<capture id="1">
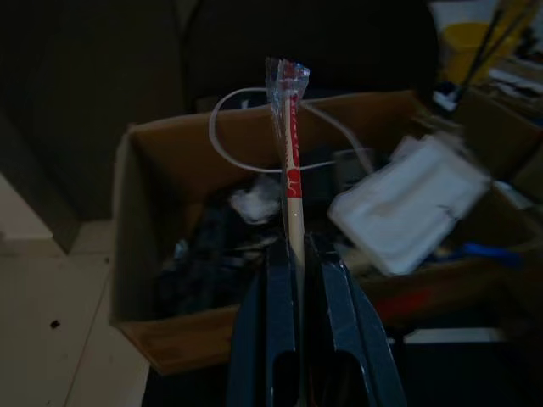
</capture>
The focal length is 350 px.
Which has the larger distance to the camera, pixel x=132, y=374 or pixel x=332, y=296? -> pixel x=132, y=374
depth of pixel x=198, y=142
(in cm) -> 51.0 centimetres
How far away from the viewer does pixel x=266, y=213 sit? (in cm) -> 44.0 centimetres
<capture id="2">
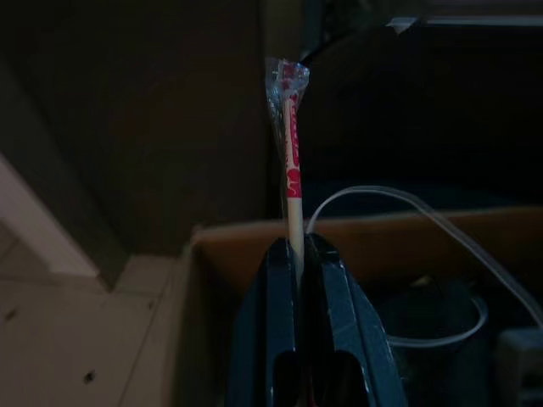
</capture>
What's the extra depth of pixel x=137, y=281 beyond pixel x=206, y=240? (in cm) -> 60.6 centimetres
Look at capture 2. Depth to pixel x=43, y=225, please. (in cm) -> 77.7 centimetres
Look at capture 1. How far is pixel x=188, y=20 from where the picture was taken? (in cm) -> 51.7 centimetres
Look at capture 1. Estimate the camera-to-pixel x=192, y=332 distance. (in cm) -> 32.8 centimetres
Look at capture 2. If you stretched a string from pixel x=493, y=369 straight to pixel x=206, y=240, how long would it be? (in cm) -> 26.0 centimetres
